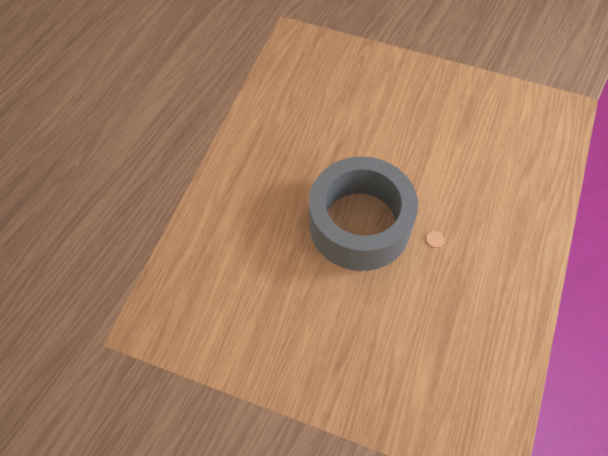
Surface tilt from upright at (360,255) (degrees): 1 deg
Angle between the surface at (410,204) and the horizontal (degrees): 0 deg
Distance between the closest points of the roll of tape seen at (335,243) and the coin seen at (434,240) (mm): 16mm
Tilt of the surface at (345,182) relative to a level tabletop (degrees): 90 deg
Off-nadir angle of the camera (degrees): 28 deg
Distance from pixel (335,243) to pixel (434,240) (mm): 117mm
